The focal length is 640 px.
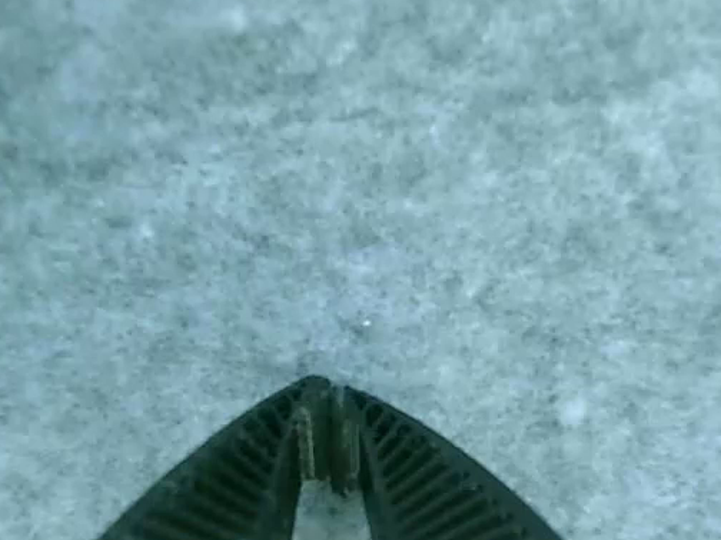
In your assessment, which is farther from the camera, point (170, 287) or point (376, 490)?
point (170, 287)

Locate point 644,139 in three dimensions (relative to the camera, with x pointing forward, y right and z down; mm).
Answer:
(103, 46, -21)

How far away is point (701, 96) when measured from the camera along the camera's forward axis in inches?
3.97

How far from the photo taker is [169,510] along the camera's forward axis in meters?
0.09

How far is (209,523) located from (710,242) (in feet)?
0.29

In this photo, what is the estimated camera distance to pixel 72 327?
117mm

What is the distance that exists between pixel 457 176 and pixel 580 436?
0.175ft

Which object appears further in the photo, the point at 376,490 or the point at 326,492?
the point at 326,492

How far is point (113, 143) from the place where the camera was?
107 mm

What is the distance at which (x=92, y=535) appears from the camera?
5.03 inches

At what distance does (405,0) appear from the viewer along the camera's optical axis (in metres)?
0.10

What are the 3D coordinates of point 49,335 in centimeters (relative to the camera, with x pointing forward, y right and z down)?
(11.7, -5.5, 1.1)

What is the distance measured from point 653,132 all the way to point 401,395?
62mm

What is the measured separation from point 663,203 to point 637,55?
24 mm

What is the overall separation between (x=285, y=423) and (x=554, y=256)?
0.174 feet

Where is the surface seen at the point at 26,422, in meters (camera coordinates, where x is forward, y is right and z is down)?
(0.122, -0.061, 0.028)

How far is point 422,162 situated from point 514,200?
17 millimetres

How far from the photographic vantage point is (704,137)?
102mm

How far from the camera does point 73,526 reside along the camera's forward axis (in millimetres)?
127

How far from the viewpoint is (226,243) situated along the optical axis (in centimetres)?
11.2
